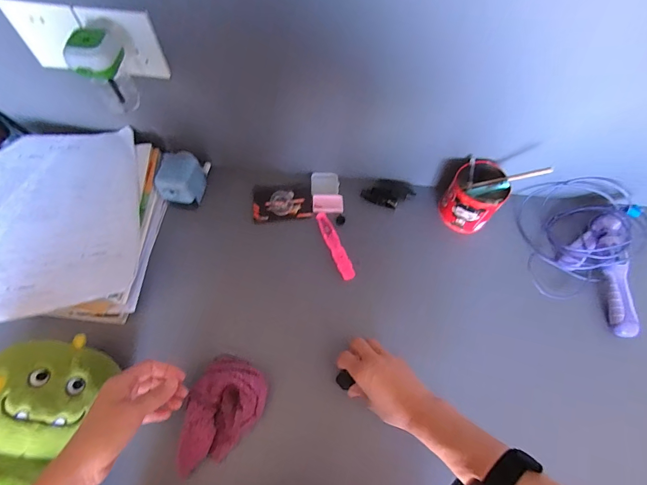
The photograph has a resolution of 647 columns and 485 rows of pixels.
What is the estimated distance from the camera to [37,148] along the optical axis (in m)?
0.576

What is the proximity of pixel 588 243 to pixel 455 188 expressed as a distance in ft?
0.880

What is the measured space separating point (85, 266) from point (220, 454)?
0.320 meters

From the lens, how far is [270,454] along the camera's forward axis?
1.684ft

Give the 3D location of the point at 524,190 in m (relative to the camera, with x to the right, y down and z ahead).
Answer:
(0.378, -0.097, 0.660)

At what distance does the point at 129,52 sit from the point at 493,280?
660mm

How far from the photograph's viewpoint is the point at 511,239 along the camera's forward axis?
24.79 inches

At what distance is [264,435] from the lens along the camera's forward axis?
1.706ft

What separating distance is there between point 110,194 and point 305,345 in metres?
0.386

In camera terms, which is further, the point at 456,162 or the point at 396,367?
the point at 456,162

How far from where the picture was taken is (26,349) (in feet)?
1.352

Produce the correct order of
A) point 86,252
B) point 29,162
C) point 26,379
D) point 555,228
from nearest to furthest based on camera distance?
point 26,379 < point 86,252 < point 29,162 < point 555,228

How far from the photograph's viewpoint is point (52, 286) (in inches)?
19.32

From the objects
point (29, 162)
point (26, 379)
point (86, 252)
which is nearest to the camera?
point (26, 379)

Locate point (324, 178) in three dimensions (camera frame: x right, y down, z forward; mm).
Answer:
(2, -122, 664)

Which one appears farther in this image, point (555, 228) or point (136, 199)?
point (555, 228)

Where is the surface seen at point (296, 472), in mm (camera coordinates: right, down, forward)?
(-39, 332, 507)

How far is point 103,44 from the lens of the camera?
393 millimetres

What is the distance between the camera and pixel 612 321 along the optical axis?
0.565 metres

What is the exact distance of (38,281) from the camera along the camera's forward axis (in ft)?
1.616

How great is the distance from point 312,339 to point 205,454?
21.0 cm

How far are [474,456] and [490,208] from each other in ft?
1.195

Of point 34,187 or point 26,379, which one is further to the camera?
point 34,187
